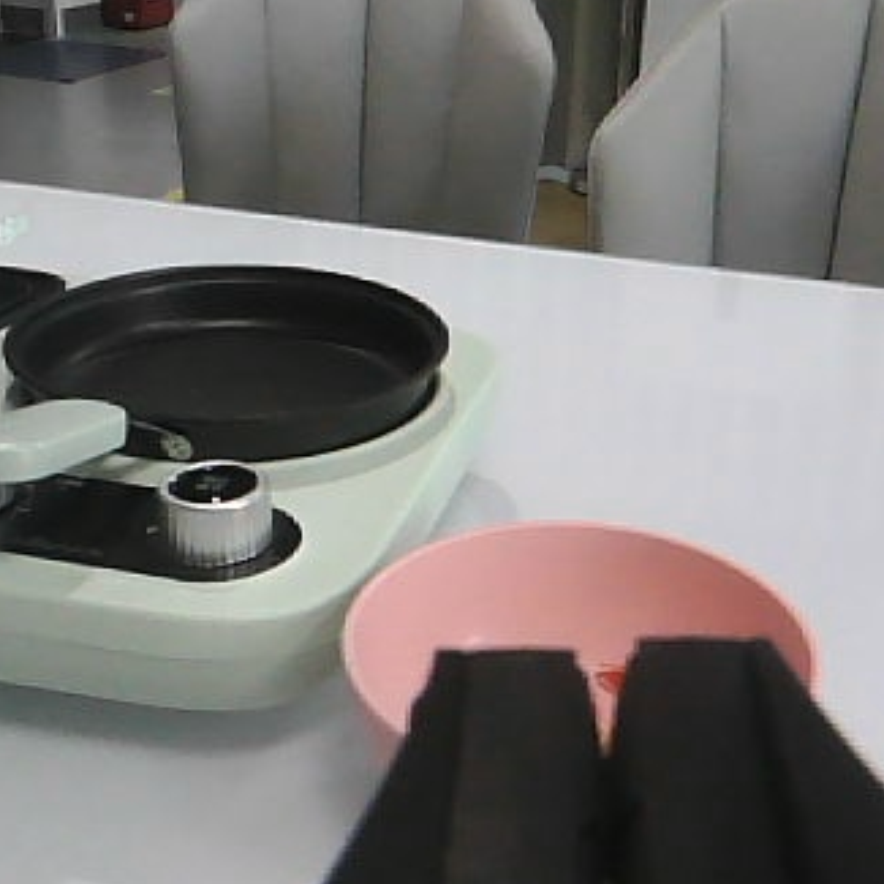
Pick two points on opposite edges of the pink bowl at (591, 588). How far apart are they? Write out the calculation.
True span ≈ 13.0 cm
Edges: (343, 639), (799, 616)
Apparent span = √((799 - 343)² + (639 - 616)²) = 457 px
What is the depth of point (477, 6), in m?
1.720
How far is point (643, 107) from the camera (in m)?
1.273
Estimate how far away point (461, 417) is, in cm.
50.4
